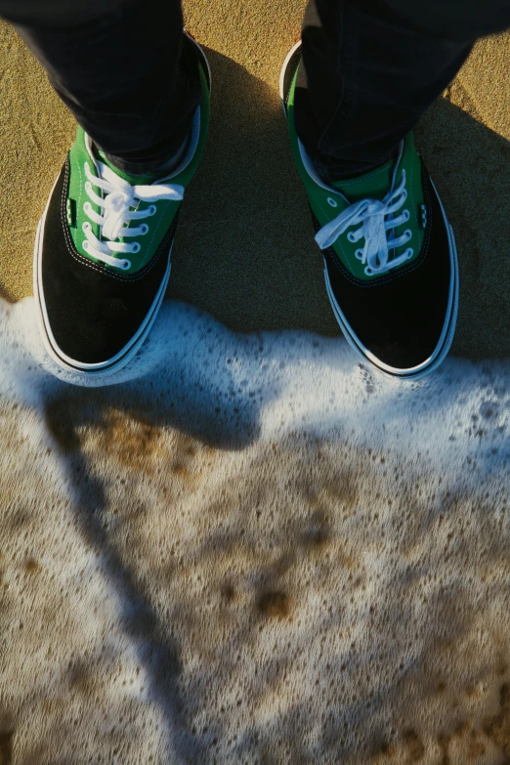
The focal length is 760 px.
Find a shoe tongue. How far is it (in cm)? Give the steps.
Pixel: (367, 184)
Edges: (341, 191), (392, 175)
Size in the image = sqrt((392 - 341)^2 + (191 - 175)^2) = 53 px
Real size: about 4.2 cm
Depth = focal length * real size / size in the image = 760 * 4.2 / 53 = 60.2 cm
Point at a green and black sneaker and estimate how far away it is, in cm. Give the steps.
Pixel: (110, 250)
Edges: (63, 367), (190, 36)
Size in the image = sqrt((190 - 63)^2 + (367 - 36)^2) = 355 px
Real size: about 29.1 cm
Depth = focal length * real size / size in the image = 760 * 29.1 / 355 = 62.3 cm
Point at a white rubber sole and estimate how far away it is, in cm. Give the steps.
Pixel: (145, 325)
Edges: (71, 369), (191, 35)
Size in the image = sqrt((191 - 71)^2 + (369 - 35)^2) = 355 px
Real size: about 29.8 cm
Depth = focal length * real size / size in the image = 760 * 29.8 / 355 = 63.8 cm
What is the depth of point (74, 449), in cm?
70.0
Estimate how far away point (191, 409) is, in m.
0.705
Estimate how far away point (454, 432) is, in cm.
70.9
